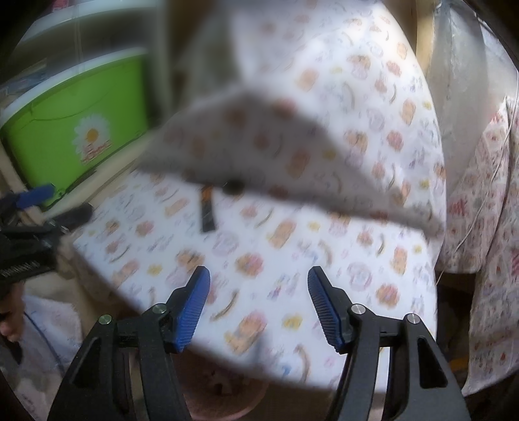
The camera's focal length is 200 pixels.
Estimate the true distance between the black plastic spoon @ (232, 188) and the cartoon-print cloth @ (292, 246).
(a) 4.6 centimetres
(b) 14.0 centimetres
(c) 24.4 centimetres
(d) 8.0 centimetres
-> b
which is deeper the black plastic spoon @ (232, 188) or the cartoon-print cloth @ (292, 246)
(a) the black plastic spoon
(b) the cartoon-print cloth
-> a
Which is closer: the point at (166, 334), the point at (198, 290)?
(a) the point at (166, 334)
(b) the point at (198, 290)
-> a
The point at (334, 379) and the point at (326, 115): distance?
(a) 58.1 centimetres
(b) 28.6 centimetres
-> b
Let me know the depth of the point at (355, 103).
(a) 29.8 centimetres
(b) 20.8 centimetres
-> b
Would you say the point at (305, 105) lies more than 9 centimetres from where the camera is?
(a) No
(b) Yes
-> b
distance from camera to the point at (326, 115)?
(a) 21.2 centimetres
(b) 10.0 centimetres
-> a
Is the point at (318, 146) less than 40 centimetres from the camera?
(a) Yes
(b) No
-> a
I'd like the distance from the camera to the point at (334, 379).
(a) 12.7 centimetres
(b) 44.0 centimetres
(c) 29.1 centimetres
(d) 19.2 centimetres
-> a
